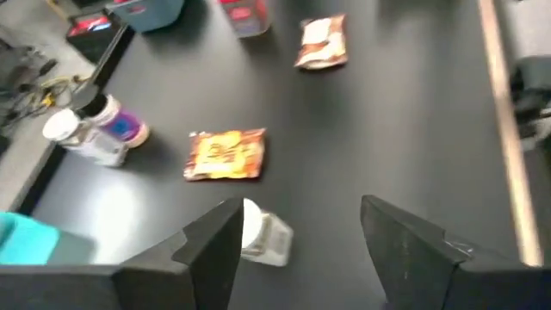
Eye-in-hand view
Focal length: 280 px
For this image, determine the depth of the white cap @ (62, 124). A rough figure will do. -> 388 mm.
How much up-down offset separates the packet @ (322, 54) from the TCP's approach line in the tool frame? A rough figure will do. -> Up 58 mm.
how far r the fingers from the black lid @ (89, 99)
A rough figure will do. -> 404 mm.
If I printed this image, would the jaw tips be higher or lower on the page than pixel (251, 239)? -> Higher.
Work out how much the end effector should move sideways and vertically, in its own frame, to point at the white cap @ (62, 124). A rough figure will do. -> Left 314 mm; down 33 mm.
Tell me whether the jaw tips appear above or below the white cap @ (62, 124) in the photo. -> Below.
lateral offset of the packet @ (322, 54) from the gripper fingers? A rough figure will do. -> Right 56 mm.
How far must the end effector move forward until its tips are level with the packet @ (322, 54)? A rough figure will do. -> 354 mm.
